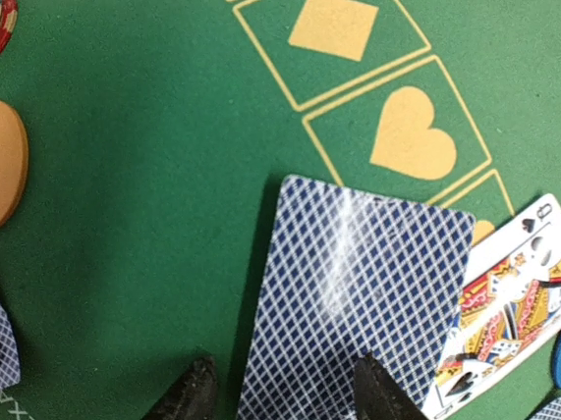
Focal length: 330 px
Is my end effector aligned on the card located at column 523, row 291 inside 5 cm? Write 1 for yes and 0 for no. 0
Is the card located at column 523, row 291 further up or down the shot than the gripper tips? up
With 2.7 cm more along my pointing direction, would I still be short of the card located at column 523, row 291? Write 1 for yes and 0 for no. 0
